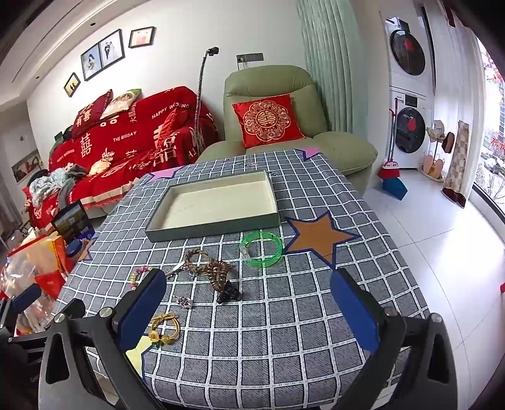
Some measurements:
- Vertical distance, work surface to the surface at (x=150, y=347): 0.0 cm.
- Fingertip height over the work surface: 15.5 cm.
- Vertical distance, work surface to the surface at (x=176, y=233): 2.0 cm.
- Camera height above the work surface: 26.2 cm.
